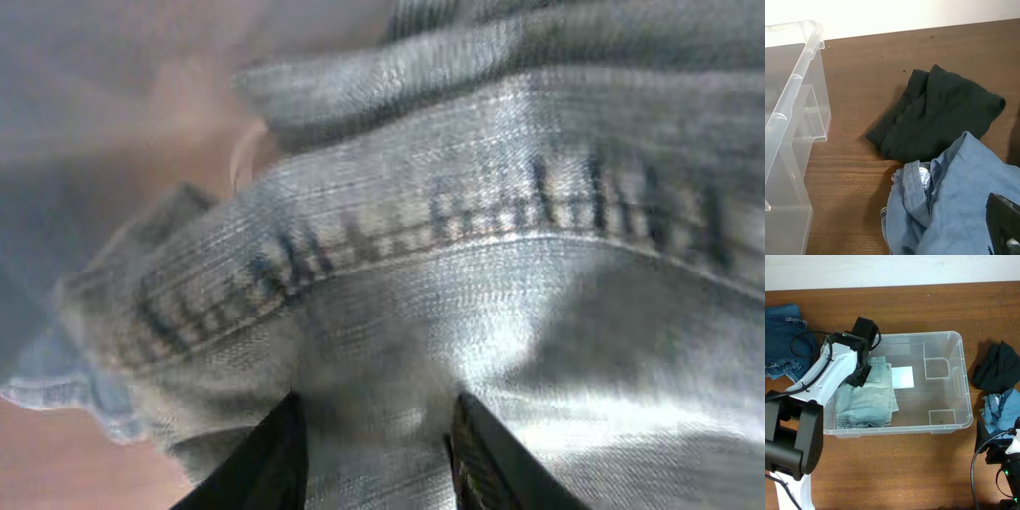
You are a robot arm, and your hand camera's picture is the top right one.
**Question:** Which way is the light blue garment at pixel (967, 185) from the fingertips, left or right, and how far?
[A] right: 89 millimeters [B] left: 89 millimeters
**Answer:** [A] right: 89 millimeters

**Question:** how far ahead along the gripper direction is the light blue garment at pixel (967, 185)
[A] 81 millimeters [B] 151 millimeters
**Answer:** [A] 81 millimeters

